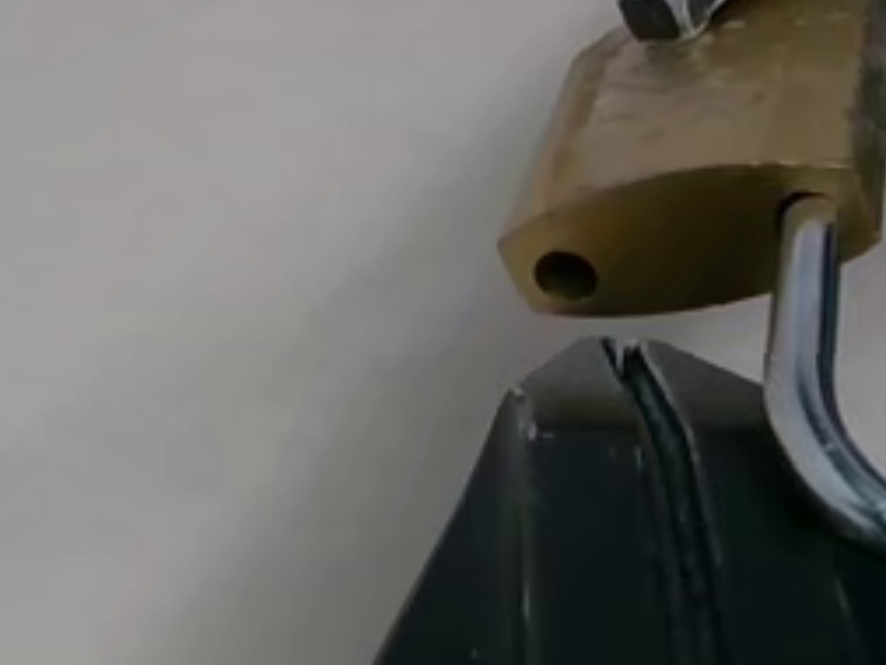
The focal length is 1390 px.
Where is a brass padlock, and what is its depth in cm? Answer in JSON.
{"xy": [681, 141], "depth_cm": 8.5}
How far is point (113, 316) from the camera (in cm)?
24.6
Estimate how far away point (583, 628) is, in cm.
6.5
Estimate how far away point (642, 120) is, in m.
0.09
